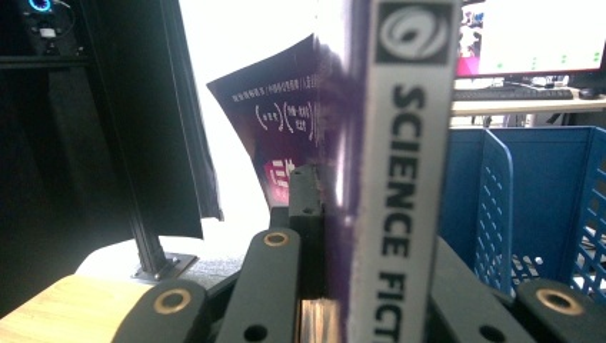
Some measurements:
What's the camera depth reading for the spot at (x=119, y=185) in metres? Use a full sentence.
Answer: The z-distance from the camera to the spot at (x=119, y=185) is 1.45 m.
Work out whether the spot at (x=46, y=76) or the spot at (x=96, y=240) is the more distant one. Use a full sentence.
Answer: Depth comparison of the spot at (x=46, y=76) and the spot at (x=96, y=240): the farther is the spot at (x=96, y=240).
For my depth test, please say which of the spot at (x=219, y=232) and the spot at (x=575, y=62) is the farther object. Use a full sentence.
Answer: Out of the spot at (x=219, y=232) and the spot at (x=575, y=62), the one further from the camera is the spot at (x=219, y=232).
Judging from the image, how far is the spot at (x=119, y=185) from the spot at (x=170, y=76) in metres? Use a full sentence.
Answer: The spot at (x=119, y=185) and the spot at (x=170, y=76) sit about 0.57 m from each other.
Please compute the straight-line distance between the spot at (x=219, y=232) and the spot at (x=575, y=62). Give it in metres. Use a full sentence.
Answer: A string stretched from the spot at (x=219, y=232) to the spot at (x=575, y=62) would measure 1.99 m.
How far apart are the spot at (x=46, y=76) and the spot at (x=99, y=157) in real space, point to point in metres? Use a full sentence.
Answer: The segment joining the spot at (x=46, y=76) and the spot at (x=99, y=157) has a length of 0.38 m.
